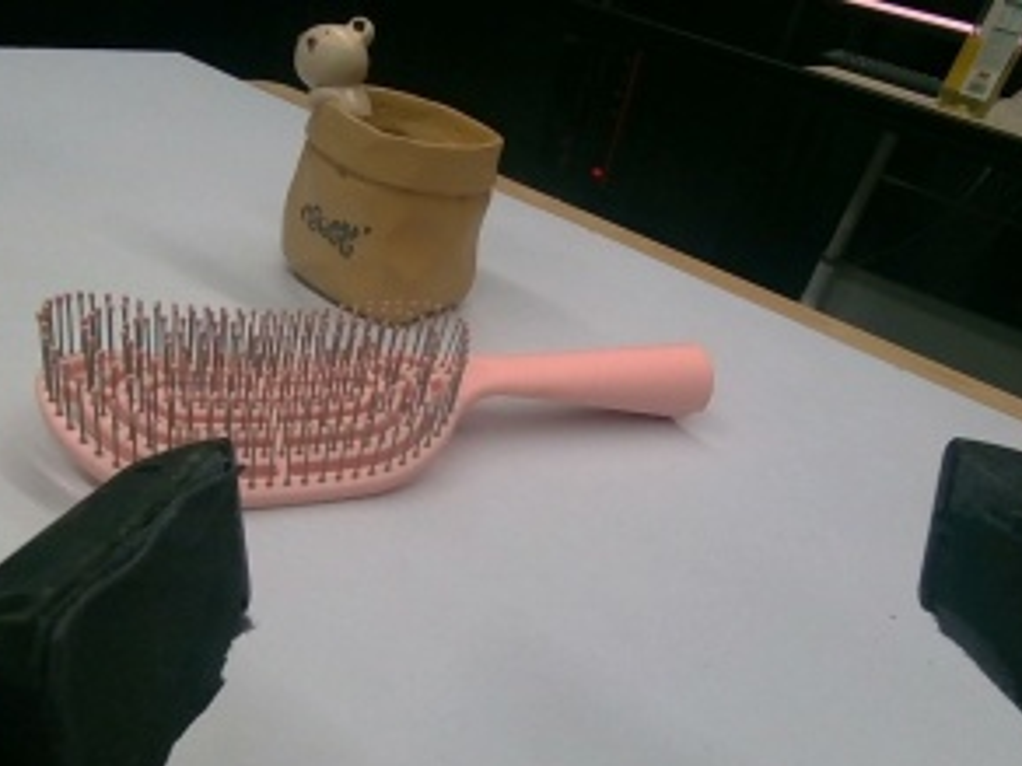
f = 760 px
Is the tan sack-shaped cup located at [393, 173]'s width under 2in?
nope

